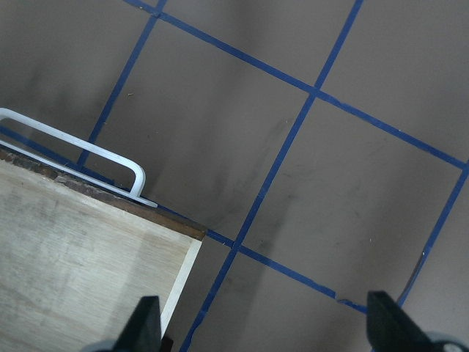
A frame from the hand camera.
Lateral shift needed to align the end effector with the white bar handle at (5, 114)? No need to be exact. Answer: left by 24 cm
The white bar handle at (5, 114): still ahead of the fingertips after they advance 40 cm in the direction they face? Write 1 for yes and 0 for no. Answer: 0
